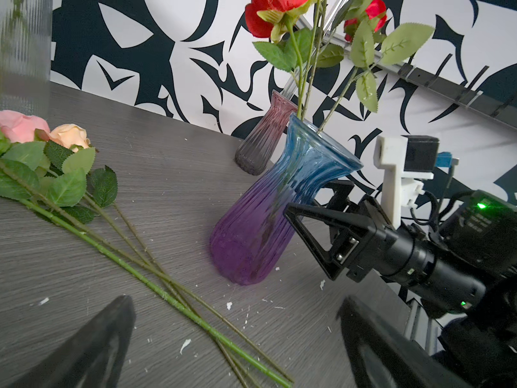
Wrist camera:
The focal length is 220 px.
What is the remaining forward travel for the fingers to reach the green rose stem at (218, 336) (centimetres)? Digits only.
8.3
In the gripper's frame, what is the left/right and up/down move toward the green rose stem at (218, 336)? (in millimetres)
left 15, down 159
